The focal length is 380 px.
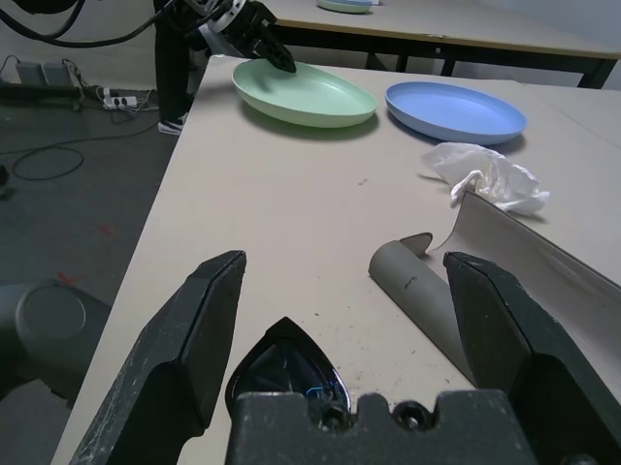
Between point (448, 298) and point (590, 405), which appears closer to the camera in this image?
point (590, 405)

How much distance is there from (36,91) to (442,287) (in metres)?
2.389

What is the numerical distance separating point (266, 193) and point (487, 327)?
26.1cm

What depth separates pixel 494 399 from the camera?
0.197 feet

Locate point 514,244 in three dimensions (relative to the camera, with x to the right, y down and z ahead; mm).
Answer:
(146, 11, 266)

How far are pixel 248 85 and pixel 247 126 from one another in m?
0.104

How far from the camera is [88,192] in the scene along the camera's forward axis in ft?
4.692

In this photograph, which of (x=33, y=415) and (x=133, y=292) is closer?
(x=133, y=292)

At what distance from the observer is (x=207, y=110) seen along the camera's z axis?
45.7 cm

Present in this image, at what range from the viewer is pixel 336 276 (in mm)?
268

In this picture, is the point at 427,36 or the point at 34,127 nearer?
the point at 427,36

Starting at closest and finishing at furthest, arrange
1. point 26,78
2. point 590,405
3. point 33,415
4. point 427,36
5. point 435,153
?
1. point 590,405
2. point 435,153
3. point 33,415
4. point 427,36
5. point 26,78

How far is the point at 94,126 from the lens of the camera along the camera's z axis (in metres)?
1.848

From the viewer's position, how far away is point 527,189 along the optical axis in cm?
34.3

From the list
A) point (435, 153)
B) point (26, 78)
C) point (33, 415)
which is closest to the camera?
point (435, 153)

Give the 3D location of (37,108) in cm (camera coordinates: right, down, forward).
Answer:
(-135.3, -60.9, 193.0)

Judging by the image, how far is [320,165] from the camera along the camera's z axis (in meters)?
0.390

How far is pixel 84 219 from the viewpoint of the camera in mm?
1306

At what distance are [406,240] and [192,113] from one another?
0.991 feet

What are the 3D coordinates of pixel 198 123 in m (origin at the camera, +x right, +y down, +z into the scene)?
(-0.118, -0.117, 0.427)

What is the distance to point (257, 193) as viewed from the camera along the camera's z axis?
0.335m

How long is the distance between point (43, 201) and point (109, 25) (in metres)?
1.057

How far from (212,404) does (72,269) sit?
123.0cm
